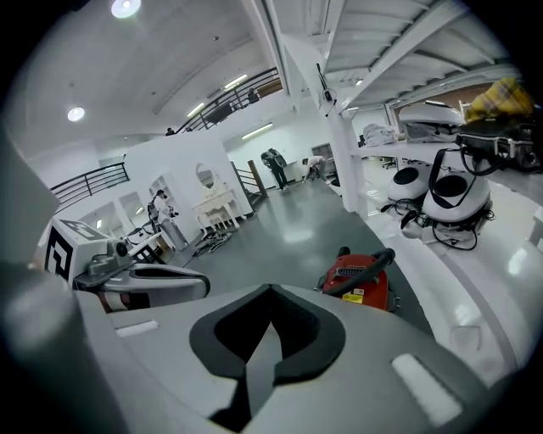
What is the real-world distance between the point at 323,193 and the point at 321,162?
72.96 inches

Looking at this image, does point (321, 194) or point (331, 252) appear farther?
point (321, 194)

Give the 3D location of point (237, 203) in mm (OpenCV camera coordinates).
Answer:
(-743, -382, 2755)

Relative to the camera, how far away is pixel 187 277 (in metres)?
0.112

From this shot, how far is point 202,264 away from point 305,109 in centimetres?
535.0

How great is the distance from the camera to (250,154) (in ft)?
14.644

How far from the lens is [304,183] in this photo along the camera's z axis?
154.90 inches

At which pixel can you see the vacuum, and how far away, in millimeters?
[356,277], 303 millimeters

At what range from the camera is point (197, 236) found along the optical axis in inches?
126.47

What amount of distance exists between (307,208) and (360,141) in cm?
452.2

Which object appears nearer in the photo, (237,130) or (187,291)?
(187,291)

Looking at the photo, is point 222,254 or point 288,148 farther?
point 288,148

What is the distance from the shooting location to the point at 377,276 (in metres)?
0.310

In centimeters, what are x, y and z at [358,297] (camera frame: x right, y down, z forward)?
(25.7, 23.1, 30.3)

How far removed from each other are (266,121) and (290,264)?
4.786m

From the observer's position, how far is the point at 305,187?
11.308 feet

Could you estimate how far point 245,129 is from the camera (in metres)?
3.775

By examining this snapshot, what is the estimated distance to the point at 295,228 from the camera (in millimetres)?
1701
